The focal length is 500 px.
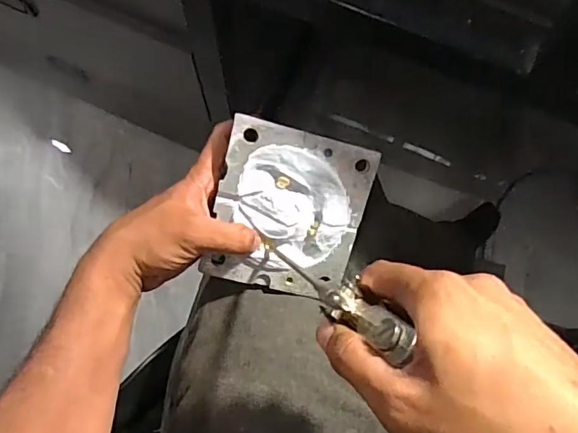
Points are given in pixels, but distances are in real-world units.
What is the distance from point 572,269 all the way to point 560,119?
0.305m

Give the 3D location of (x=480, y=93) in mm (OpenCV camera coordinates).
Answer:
(399, -257, 1053)

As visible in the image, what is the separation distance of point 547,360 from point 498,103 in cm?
96.6

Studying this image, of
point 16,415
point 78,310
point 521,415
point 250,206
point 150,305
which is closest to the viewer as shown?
point 521,415

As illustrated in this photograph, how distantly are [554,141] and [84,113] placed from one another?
96.6 cm

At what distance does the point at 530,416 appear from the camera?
0.179 metres

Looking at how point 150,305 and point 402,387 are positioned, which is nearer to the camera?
point 402,387

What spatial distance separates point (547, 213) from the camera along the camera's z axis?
1.030 meters

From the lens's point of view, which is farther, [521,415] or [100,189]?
[100,189]

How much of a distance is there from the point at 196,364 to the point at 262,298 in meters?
0.072

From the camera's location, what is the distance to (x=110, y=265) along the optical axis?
34.5cm

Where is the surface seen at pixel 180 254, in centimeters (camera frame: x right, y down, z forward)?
(-7.6, 2.7, 34.9)

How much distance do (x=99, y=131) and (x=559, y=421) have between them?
993 mm

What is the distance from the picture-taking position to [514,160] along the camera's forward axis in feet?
3.479

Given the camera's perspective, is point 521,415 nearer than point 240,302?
Yes

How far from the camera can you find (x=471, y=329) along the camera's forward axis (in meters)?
0.197

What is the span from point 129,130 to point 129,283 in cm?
72.6

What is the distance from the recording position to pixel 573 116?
101.5 centimetres

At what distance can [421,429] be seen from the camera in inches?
7.54

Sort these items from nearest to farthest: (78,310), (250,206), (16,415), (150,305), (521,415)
(521,415) → (16,415) → (78,310) → (250,206) → (150,305)

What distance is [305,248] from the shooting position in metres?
0.396

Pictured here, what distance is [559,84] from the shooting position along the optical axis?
101.4 cm

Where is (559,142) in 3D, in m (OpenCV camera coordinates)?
(0.552, -0.150, 1.030)
